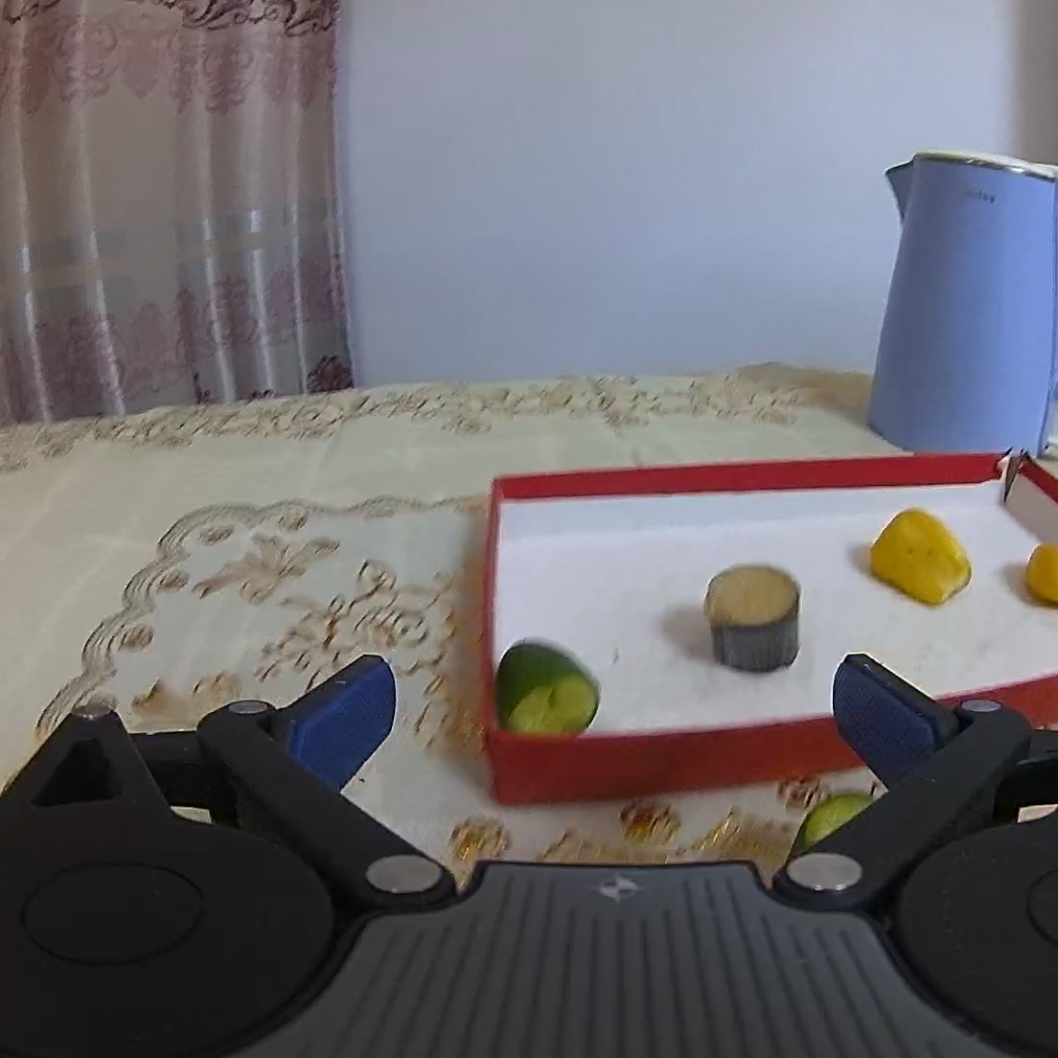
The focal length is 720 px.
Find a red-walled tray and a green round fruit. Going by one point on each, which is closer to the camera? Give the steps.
Red-walled tray: at (561, 525), depth ≈ 37.4 cm
Green round fruit: at (544, 694), depth ≈ 22.5 cm
Comparison: 22.5 < 37.4
Answer: green round fruit
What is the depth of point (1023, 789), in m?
0.08
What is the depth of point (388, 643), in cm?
28.9
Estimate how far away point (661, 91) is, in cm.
100.7
